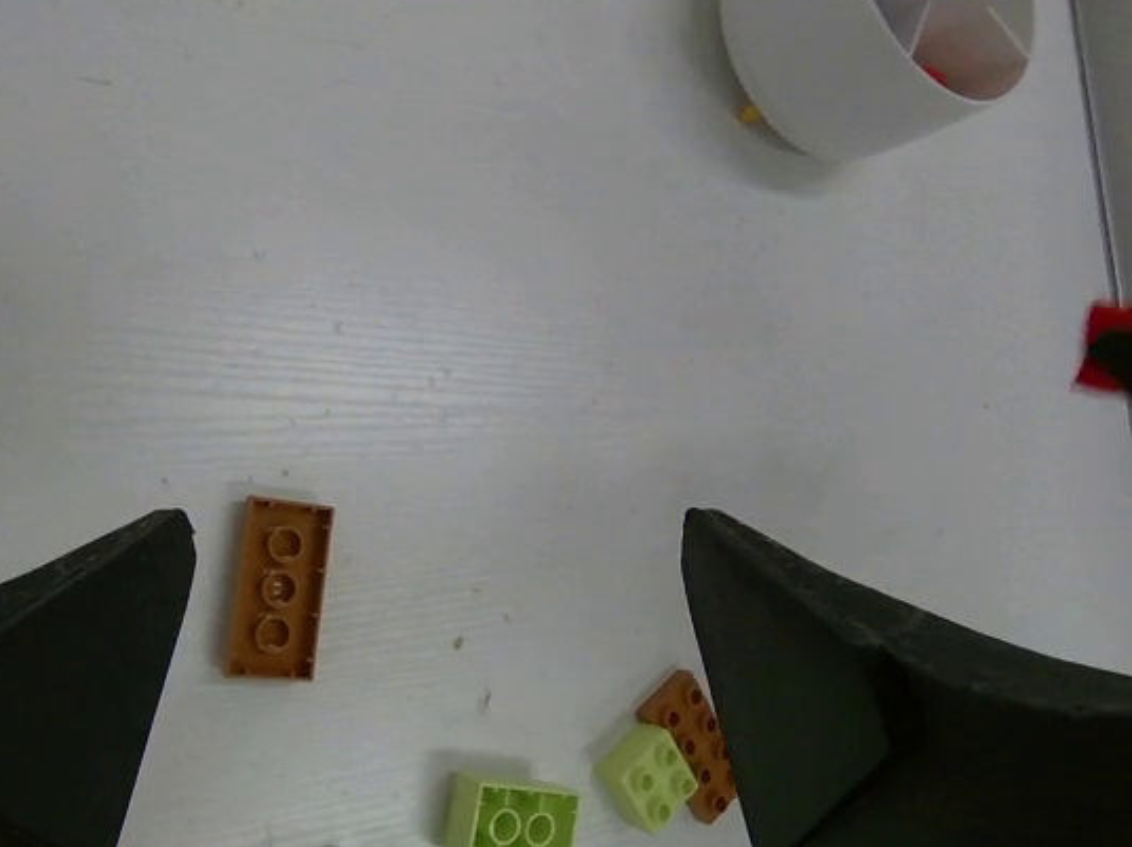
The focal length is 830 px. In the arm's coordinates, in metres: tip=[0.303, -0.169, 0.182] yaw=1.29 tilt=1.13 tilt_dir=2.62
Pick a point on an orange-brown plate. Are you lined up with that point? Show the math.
Orange-brown plate: pixel (281, 586)
Spot straight below the gripper: (238, 558)
Error right in the picture: about 0.015 m
Error up in the picture: about -0.010 m
Picture right, in the arm's axes = (cos(yaw), sin(yaw)) = (cos(1.29), sin(1.29)) = (0.277, 0.961)
Picture up, in the arm's axes = (-sin(yaw), cos(yaw)) = (-0.961, 0.277)
Move = error right * picture right + error up * picture up = 0.015 * (0.277, 0.961) + (-0.010) * (-0.961, 0.277) = (0.014, 0.012) m
New position = tip + move = (0.303, -0.169) + (0.014, 0.012) = (0.317, -0.157) m
Distance to move = sqrt(0.014^2 + 0.012^2) = 0.018 m
Lined up (within 0.02 m)? 0.018 < 0.02, so yes
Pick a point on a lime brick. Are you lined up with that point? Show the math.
Lime brick: pixel (511, 822)
Spot straight below the gripper: (238, 558)
Error right in the picture: about 0.106 m
Error up in the picture: about -0.101 m
Picture right, in the arm's axes = (cos(yaw), sin(yaw)) = (cos(1.29), sin(1.29)) = (0.277, 0.961)
Picture up, in the arm's axes = (-sin(yaw), cos(yaw)) = (-0.961, 0.277)
Move = error right * picture right + error up * picture up = 0.106 * (0.277, 0.961) + (-0.101) * (-0.961, 0.277) = (0.126, 0.074) m
New position = tip + move = (0.303, -0.169) + (0.126, 0.074) = (0.429, -0.095) m
Distance to move = sqrt(0.126^2 + 0.074^2) = 0.146 m
Lined up (within 0.02 m)? 0.146 >= 0.02, so no
